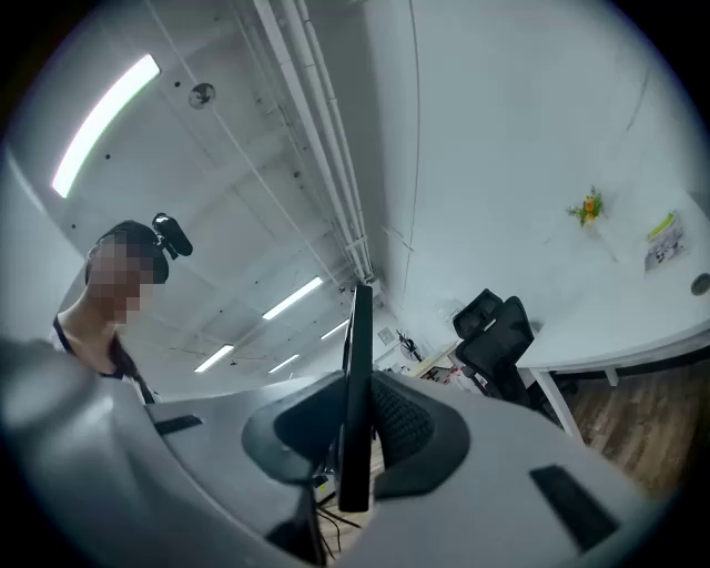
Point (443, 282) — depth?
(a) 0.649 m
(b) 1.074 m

(a)

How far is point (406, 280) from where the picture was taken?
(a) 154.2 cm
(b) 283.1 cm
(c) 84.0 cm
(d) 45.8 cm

(c)

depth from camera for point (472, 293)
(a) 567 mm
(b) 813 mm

(a)

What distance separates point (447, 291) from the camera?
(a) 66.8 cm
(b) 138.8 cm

(a)

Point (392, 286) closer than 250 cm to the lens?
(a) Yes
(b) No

(a)

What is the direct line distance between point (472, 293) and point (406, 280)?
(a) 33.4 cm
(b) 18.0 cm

(a)

